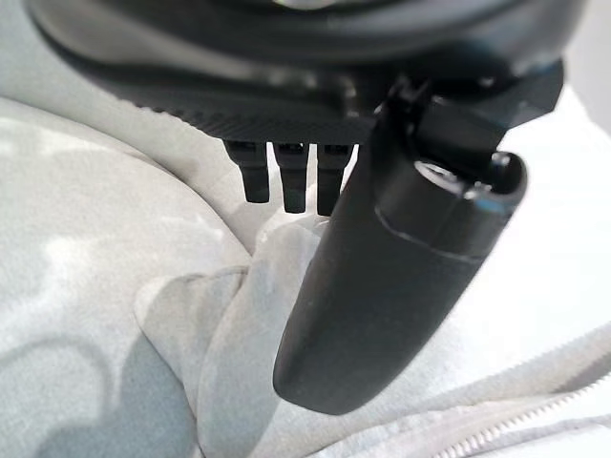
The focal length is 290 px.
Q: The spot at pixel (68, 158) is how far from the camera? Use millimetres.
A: 234 millimetres
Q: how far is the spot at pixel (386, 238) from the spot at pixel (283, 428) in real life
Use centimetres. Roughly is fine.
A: 12 centimetres
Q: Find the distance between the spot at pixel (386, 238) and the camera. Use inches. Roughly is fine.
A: 2 inches
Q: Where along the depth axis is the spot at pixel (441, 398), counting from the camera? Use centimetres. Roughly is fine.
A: 13 centimetres
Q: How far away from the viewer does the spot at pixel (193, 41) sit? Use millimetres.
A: 44 millimetres
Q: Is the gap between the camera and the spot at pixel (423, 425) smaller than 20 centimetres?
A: yep
